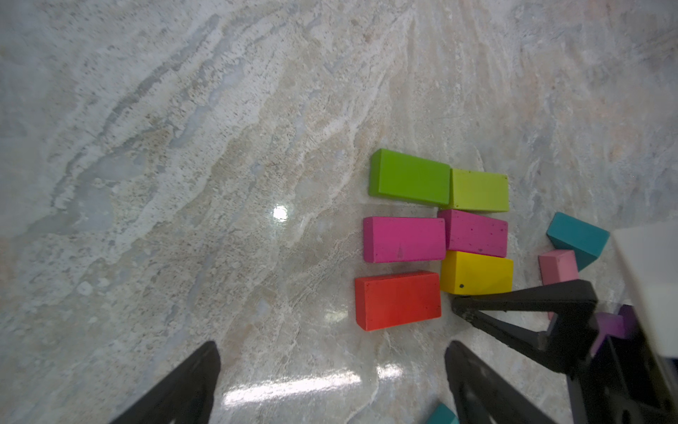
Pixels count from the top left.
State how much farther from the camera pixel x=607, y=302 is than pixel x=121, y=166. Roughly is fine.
My estimate is 136 millimeters.
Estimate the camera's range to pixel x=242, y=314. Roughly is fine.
Approximately 140 millimeters.
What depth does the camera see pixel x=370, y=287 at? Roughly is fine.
That's 153 millimeters.
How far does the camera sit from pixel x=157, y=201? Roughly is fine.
That's 130 millimeters.
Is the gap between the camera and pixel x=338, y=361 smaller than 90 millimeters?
no
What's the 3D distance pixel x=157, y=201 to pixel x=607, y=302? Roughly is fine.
~433 millimeters
